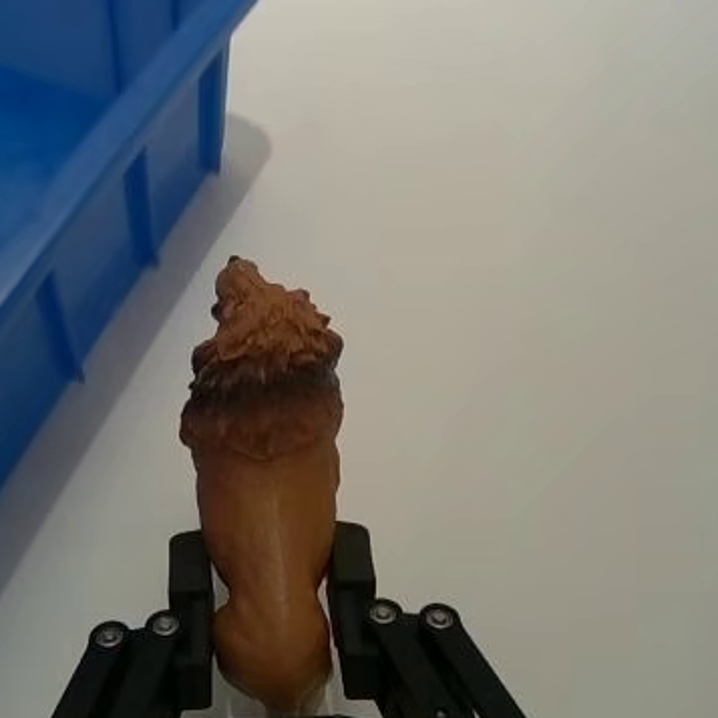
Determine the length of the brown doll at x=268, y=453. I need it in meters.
0.083 m
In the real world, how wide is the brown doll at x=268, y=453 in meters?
0.029 m
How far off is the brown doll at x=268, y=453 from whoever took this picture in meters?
0.156 m
